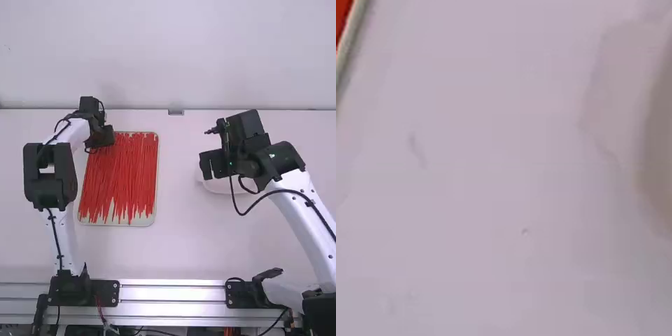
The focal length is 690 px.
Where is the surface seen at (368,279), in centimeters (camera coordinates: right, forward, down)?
(-7.0, 37.4, 5.8)

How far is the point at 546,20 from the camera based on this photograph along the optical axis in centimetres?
35.9

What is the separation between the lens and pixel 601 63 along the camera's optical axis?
31.1 cm

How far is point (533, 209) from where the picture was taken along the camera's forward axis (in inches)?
14.05

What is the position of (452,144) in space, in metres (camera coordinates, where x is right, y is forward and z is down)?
(-0.027, 0.368, -0.013)

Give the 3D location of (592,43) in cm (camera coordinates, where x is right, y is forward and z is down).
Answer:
(4.6, 35.4, -6.6)

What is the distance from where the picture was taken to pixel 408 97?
0.374m

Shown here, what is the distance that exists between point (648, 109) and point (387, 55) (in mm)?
150

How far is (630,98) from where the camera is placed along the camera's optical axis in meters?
0.307

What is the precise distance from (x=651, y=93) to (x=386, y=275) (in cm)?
17.0

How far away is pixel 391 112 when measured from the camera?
37.6 cm

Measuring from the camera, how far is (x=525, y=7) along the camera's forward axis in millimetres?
362

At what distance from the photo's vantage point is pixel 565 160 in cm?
35.4

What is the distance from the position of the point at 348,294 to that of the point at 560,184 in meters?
0.126

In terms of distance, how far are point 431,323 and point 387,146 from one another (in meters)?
0.095

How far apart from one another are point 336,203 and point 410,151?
4.9 centimetres

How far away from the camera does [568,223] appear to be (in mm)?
353
